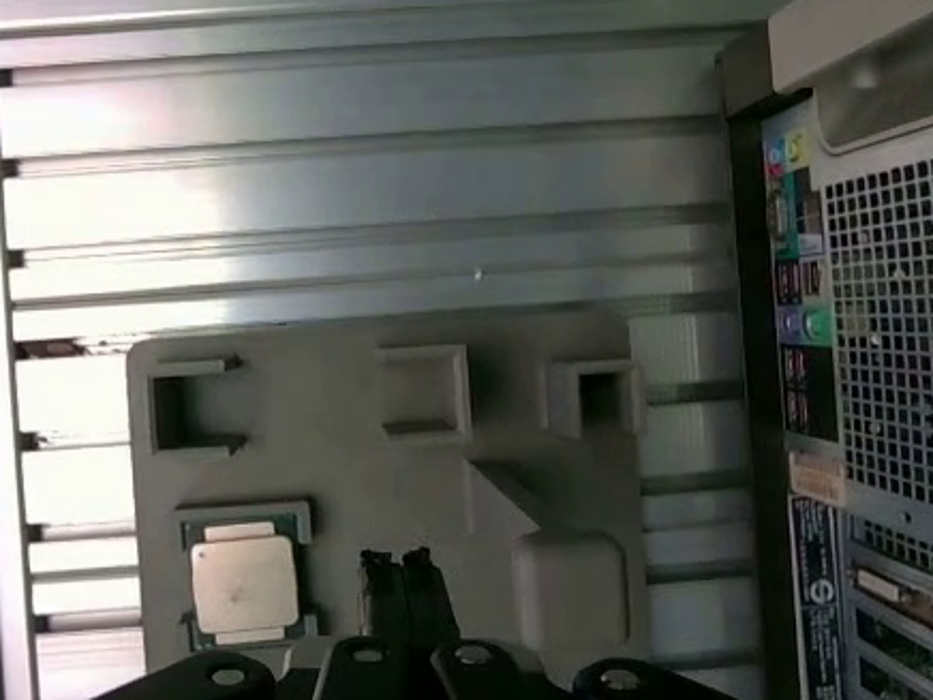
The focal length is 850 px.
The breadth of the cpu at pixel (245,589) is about 4.3 cm.
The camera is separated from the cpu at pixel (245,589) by 34.7 cm.
